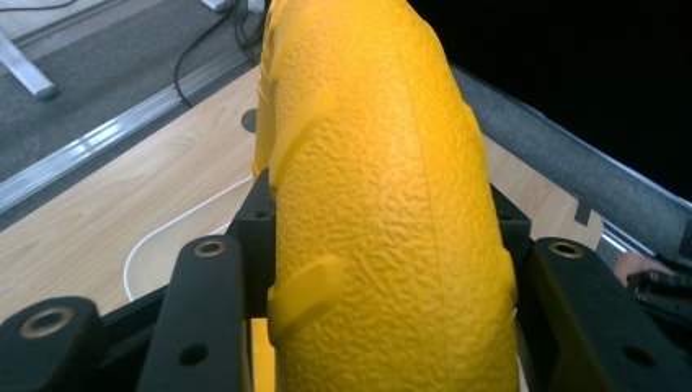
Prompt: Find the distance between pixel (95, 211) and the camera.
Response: About 44.1 cm.

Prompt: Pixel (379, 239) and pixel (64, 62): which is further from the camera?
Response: Pixel (64, 62).

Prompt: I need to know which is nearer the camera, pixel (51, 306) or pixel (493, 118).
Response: Pixel (51, 306).

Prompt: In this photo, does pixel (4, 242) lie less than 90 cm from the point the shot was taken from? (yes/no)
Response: Yes.

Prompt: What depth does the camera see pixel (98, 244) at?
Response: About 42.3 cm.

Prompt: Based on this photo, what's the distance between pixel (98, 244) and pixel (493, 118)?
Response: About 153.5 cm.

